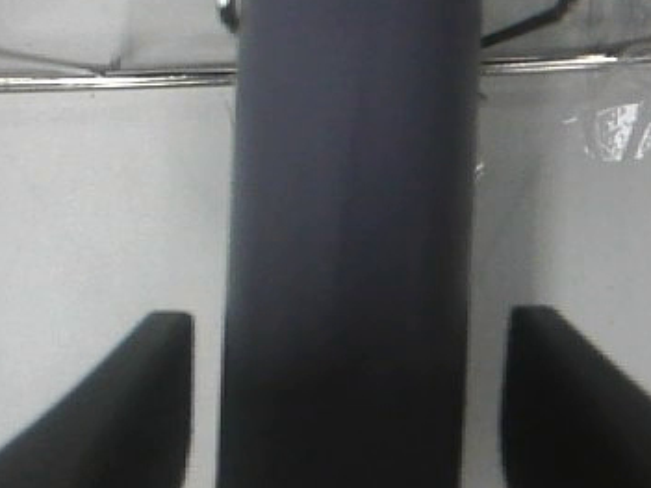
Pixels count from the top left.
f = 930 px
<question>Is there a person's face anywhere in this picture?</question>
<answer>No, there is no face in view.</answer>
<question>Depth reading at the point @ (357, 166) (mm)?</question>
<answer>101</answer>
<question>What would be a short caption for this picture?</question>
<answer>Dark bar over a pale surface</answer>
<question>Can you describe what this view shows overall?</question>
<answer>A wide, dark, blurry vertical shape fills the middle of the view, with two dark gripper fingers reaching in from the bottom corners. Behind it is a pale grey surface, with a shiny metallic line running across near the top. Some clear, glossy material catches the light at the upper right.</answer>
